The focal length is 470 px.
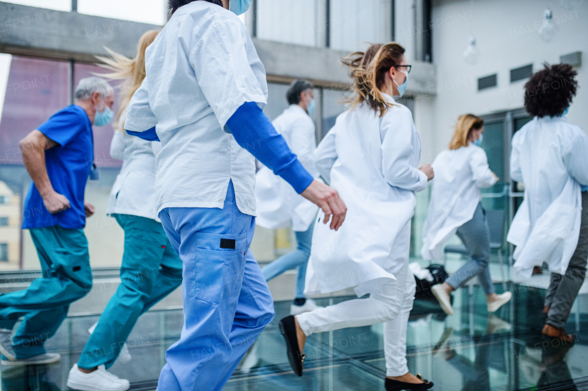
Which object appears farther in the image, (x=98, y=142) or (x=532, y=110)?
(x=98, y=142)

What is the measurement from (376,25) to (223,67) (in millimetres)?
6977

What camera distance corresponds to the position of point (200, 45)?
1191 mm

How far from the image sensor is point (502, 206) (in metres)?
5.32

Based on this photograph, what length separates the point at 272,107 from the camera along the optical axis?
6199mm

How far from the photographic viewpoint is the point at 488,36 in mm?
6711

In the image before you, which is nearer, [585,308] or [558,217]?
[558,217]

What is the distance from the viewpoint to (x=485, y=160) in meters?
3.84

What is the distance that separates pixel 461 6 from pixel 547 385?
254 inches

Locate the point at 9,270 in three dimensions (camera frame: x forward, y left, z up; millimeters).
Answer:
(4555, 2730, -726)

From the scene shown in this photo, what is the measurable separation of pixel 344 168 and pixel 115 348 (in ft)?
4.33

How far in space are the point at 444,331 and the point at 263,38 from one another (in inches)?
170

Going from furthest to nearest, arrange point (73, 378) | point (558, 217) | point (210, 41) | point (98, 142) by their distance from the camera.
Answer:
point (98, 142)
point (558, 217)
point (73, 378)
point (210, 41)

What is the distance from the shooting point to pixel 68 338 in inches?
119

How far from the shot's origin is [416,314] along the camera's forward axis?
3.78m

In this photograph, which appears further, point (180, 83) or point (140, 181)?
point (140, 181)

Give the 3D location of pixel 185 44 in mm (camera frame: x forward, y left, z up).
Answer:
(1210, 276, 386)

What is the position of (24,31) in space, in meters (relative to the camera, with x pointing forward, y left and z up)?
(4.64, 2.64, 1.60)

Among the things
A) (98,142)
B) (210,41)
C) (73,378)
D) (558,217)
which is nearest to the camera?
(210,41)

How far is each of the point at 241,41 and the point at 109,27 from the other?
175 inches

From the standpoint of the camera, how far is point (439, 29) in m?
7.59

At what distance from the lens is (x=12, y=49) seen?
4.70 meters

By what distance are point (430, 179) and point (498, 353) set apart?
49.4 inches
